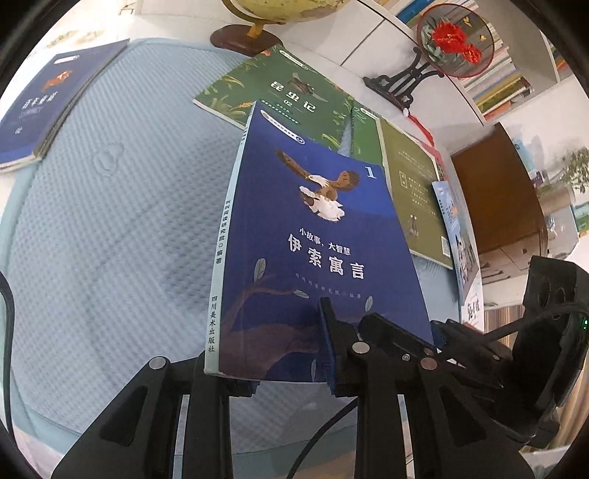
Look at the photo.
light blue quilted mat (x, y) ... (110,228)
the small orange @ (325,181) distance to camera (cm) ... not in the image
